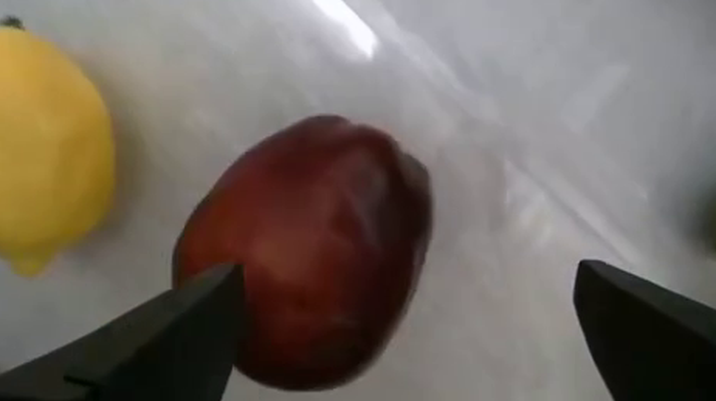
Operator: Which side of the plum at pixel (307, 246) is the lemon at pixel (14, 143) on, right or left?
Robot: left
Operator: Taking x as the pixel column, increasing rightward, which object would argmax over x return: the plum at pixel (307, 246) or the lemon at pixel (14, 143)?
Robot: the plum
